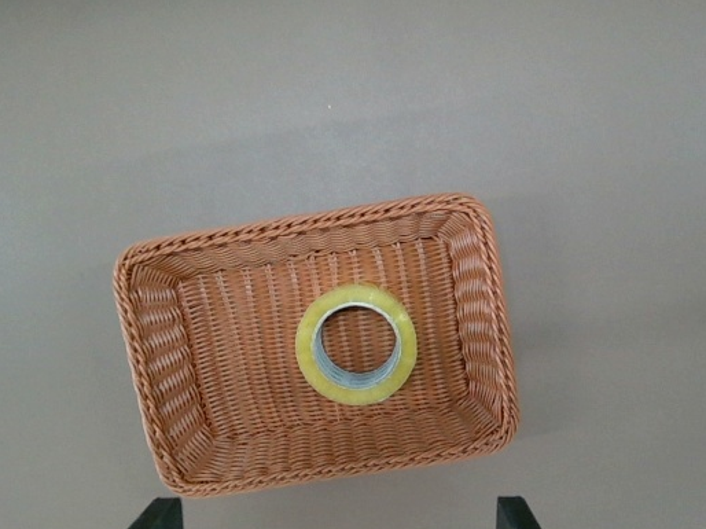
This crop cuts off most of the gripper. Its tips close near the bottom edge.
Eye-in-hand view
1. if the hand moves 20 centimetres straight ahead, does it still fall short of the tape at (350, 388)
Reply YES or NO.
YES.
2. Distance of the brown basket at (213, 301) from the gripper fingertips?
404 millimetres.
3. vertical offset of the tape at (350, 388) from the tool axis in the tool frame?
Down 41 millimetres.
